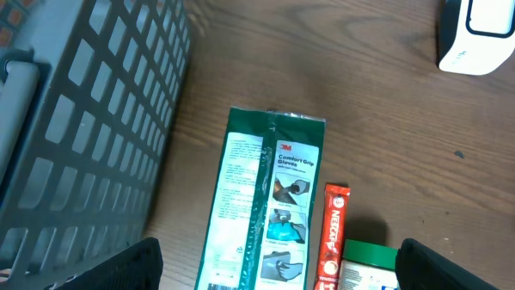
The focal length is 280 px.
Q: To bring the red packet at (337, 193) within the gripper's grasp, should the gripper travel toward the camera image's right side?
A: yes
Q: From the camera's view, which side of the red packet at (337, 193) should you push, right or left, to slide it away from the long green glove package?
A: left
